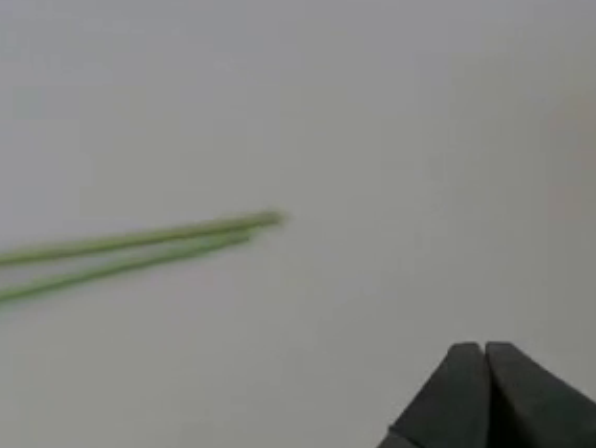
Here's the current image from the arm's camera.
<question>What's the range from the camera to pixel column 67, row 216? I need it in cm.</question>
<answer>Close to 32.9 centimetres.</answer>
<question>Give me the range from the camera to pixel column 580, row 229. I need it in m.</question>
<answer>Close to 0.347 metres.</answer>
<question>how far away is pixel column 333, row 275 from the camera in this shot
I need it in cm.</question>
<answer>It's roughly 33.1 centimetres from the lens.</answer>
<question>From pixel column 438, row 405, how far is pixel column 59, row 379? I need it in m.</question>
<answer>approx 0.262 metres</answer>
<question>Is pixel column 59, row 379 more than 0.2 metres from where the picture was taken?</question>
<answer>Yes</answer>
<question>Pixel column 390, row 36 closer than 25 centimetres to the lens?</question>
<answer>No</answer>
